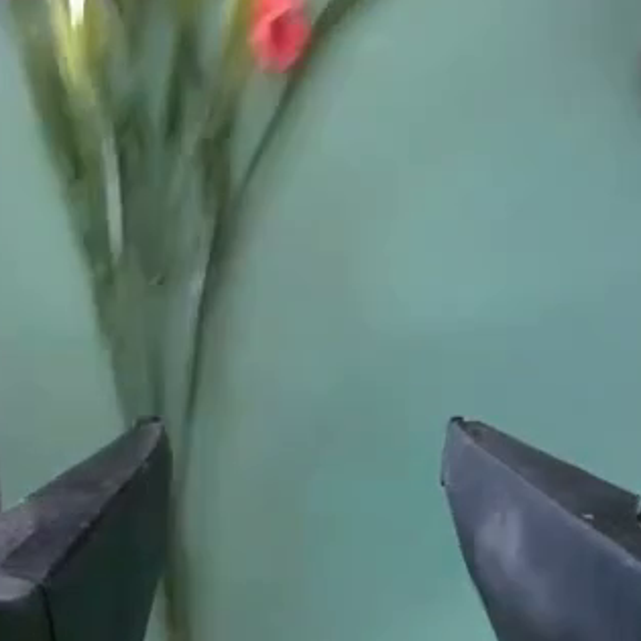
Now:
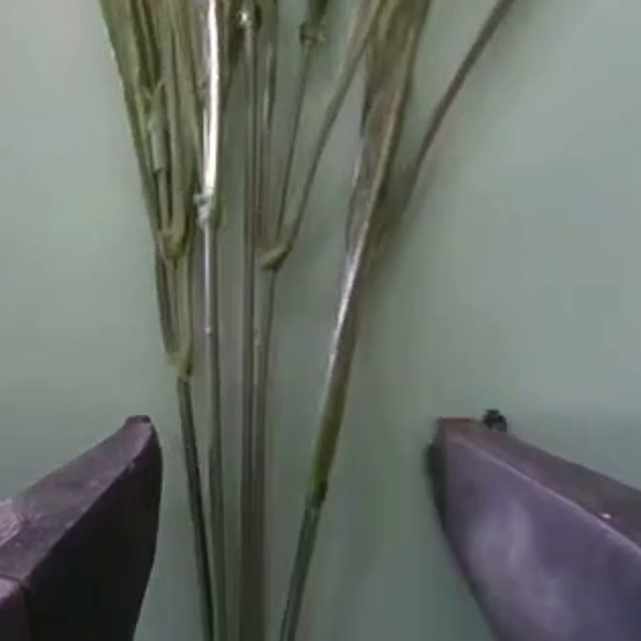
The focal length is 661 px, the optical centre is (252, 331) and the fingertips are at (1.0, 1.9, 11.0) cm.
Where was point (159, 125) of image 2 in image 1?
[83, 206]
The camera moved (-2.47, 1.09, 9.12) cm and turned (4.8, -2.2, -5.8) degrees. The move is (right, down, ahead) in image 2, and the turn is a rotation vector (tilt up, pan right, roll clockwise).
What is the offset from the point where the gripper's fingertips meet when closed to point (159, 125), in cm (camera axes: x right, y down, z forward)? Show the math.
In image 1: (83, 206)
Lens distortion: small
Without the rotation = (83, 206) rotated by (-4.8, 2.2, 5.8) degrees = (122, 249)
Disparity in y = 249 - 125 = 124 px
Pixels from centre = 249 - 331 = -82 px
Depth = (focal length · move down - pixels from centre · move ahead) / disparity = (661 · 1.09 - (-82) · 9.12) / 124 = (720.49 - (-747.84)) / 124 = 1468.33 / 124 = 11.8 cm
Right of the camera = (x - centre x) · depth / focal length = (159 - 252) · 11.8 / 661 = -1.7 cm
Down from the camera = (y - centre y) · depth / focal length = (125 - 331) · 11.8 / 661 = -3.7 cm
From the fingertips = (right, down, depth) - fingertips = (-1.7, -3.7, 11.8) - (1.0, 1.9, 11.0) = (-2.7, -5.6, 0.8) cm
Would the fingertips close on that exact spot? no
